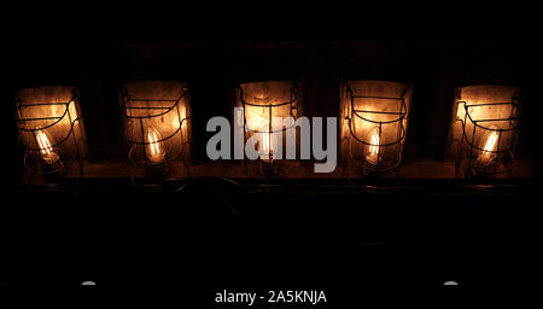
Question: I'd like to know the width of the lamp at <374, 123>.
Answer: Something like 0.17m.

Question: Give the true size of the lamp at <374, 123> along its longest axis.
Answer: 0.23m end to end.

